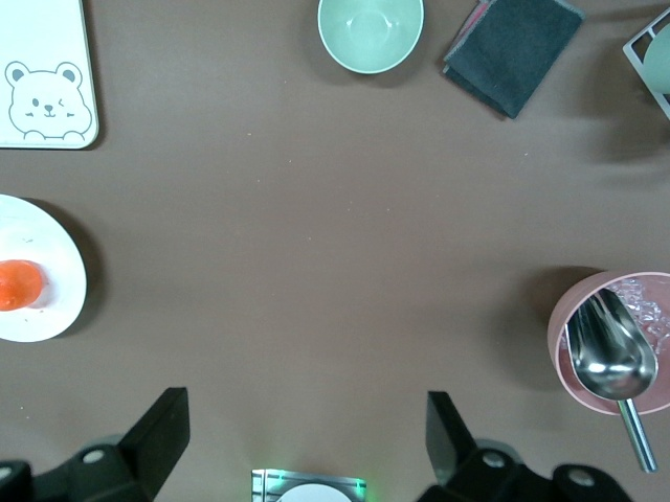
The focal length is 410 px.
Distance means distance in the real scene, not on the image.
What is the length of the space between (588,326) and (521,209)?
0.18m

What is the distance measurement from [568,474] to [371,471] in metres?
0.66

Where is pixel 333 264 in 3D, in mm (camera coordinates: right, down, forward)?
(-6, 16, 588)

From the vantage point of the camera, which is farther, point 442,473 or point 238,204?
point 238,204

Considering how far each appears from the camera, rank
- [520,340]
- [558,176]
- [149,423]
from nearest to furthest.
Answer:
[149,423] → [558,176] → [520,340]

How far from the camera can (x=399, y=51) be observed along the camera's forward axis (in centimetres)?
49.6

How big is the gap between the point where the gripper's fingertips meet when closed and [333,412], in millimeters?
526

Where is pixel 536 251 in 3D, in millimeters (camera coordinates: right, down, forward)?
(280, -2, 569)

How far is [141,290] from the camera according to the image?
614mm

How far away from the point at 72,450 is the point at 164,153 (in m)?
0.55

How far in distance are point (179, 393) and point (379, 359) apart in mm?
509

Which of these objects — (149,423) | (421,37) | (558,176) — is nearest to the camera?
(149,423)

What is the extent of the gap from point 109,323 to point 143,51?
403 millimetres

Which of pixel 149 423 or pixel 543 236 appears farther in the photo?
pixel 543 236

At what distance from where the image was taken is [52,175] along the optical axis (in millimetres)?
575

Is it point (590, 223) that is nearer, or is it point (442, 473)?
point (442, 473)

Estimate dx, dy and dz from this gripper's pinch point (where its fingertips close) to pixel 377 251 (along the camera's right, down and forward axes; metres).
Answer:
(0.067, -0.061, 0.416)

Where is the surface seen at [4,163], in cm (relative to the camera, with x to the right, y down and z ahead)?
(-47.6, -12.7, 57.4)

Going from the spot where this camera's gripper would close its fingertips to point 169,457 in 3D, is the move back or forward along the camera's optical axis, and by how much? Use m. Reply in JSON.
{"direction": "back", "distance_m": 0.031}

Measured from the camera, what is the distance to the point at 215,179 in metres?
0.56

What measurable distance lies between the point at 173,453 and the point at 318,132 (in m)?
0.47

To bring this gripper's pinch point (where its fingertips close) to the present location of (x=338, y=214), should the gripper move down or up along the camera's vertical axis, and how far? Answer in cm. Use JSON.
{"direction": "up", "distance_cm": 11.3}

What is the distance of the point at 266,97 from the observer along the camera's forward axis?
1.753 ft

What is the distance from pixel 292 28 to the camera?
1.679 feet

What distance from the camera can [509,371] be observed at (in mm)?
617

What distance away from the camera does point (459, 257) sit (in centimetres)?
57.6

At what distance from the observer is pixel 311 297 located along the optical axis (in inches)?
23.72
